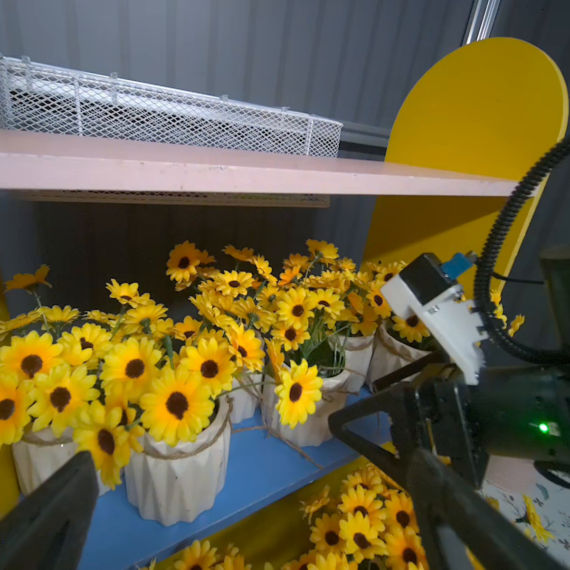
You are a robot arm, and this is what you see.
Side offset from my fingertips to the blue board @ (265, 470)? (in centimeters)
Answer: right 1.4 centimeters
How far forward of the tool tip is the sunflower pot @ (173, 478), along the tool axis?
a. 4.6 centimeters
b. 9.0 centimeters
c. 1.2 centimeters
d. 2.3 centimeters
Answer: b
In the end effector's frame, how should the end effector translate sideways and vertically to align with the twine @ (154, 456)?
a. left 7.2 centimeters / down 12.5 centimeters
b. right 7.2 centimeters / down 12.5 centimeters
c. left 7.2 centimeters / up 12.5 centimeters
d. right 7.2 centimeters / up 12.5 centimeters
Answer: a
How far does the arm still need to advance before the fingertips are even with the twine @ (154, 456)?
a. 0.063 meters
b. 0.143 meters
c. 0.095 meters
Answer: c
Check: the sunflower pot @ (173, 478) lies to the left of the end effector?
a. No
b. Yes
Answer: b
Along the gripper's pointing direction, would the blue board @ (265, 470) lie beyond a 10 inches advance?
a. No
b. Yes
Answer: a
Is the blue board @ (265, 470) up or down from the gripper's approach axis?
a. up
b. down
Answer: b
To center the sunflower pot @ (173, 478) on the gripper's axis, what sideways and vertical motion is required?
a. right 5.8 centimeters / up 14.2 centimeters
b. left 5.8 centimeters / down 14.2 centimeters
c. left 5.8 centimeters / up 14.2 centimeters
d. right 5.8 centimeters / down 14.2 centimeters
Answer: b
